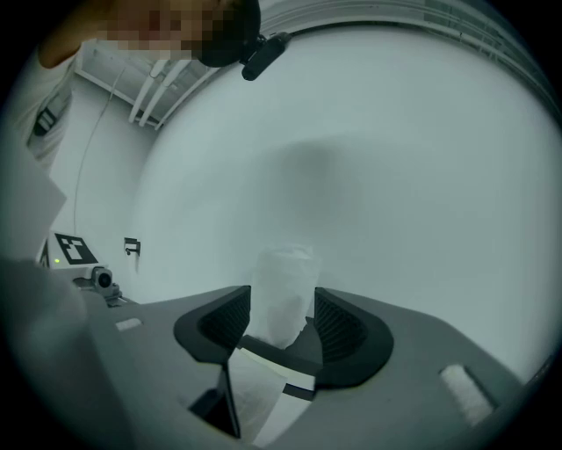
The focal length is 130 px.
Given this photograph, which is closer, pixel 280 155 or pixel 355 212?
pixel 355 212

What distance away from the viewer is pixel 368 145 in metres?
0.18

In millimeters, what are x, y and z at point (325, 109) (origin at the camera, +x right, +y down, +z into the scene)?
(94, -246, 228)

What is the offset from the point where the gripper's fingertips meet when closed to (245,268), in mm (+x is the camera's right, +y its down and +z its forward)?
(-61, 32, 130)

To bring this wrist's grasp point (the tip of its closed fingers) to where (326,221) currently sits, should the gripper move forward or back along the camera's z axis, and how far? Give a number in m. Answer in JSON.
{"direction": "forward", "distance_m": 0.086}

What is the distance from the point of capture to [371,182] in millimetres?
174

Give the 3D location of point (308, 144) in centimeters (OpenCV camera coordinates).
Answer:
(5.1, -14.9, 22.8)

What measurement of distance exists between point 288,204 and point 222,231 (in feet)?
0.52

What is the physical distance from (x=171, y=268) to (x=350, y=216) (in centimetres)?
52.6

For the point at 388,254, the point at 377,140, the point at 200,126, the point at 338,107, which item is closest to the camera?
the point at 388,254

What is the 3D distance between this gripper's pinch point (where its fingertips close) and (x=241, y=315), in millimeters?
36

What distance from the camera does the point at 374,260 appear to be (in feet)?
0.51

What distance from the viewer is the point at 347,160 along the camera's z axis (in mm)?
194

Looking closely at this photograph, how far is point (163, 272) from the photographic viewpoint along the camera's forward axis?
0.38 metres

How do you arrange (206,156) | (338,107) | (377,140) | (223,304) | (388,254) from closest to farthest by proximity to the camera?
(223,304)
(388,254)
(377,140)
(338,107)
(206,156)

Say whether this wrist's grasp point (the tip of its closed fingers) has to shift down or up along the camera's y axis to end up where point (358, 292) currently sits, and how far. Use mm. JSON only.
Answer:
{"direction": "down", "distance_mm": 43}

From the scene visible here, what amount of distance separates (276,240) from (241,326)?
149 millimetres

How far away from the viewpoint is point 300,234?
0.21 meters

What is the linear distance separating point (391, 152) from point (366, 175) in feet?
0.21

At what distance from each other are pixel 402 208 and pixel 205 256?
0.40 m

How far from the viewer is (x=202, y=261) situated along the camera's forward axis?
29.0 cm

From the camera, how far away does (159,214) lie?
484 mm

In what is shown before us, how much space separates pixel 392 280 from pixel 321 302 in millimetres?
139

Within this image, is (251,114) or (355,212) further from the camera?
(251,114)

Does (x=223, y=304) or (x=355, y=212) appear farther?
(x=355, y=212)

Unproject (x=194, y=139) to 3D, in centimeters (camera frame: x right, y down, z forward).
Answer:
(-38.6, -37.1, 46.8)

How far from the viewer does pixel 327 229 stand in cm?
19.0
